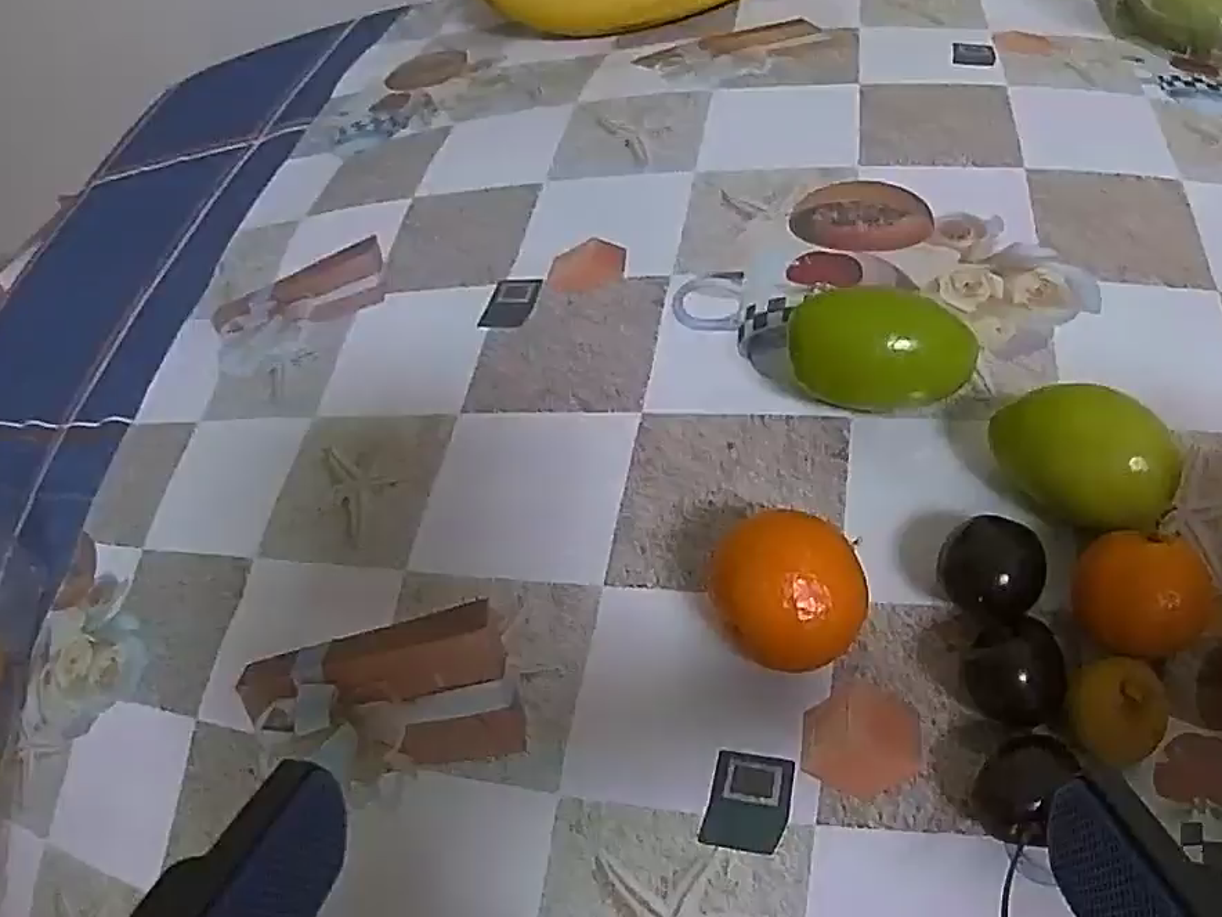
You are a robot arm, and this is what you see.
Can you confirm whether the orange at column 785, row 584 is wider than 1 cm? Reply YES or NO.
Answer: YES
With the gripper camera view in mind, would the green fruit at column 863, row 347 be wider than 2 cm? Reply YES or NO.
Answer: YES
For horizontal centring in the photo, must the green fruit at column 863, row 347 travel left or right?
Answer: left
